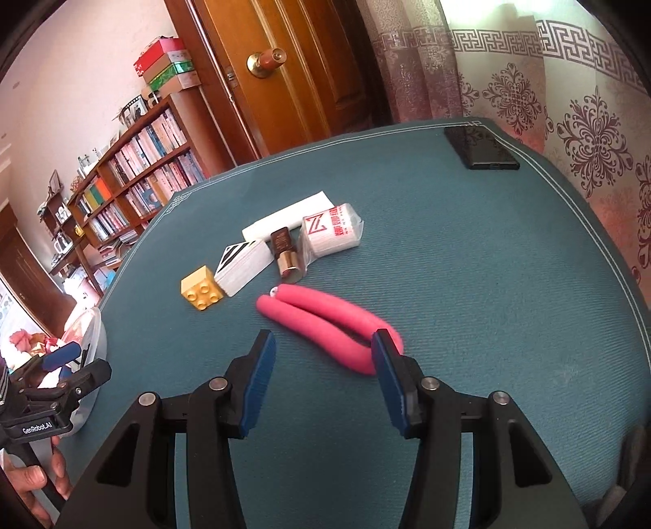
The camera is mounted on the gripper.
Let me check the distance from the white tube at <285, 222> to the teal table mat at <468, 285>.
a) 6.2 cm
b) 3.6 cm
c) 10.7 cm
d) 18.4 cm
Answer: d) 18.4 cm
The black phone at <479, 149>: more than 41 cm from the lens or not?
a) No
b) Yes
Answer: a) No
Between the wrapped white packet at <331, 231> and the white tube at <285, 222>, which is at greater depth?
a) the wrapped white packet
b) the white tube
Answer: b) the white tube
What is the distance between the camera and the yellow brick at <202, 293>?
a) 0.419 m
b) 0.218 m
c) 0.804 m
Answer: b) 0.218 m
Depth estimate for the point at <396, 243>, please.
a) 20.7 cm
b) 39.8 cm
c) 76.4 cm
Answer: a) 20.7 cm
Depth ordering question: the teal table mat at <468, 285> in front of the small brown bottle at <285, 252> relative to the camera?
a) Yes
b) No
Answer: a) Yes
